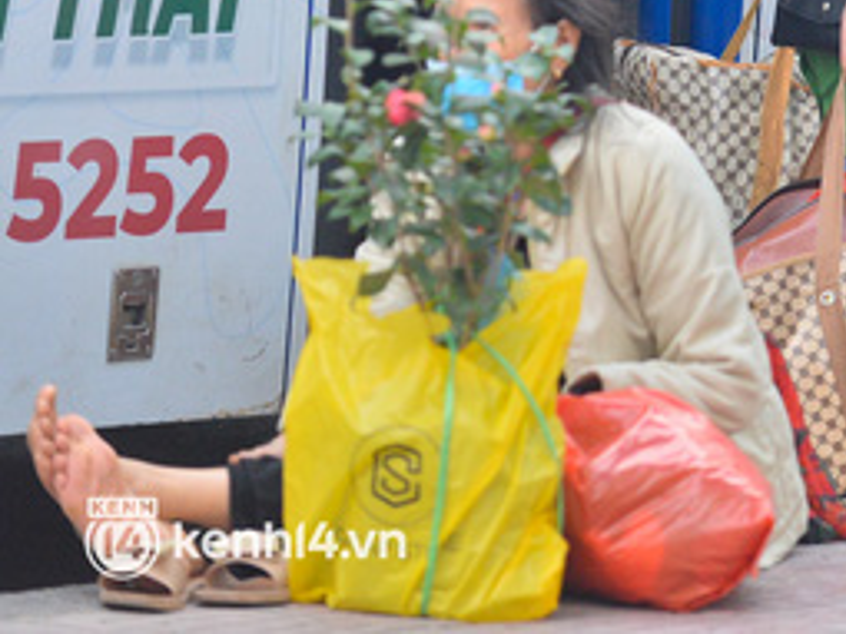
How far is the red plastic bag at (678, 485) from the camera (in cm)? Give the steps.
Endpoints: (664, 392), (664, 610)
Real size ≈ 28.7 cm
Size in pixels = 610 − 392 = 218 px
Focal length ≈ 6920 px
Distance from the camera = focal length × real size ÷ size in pixels = 6920 × 28.7 ÷ 218 = 911.0 cm
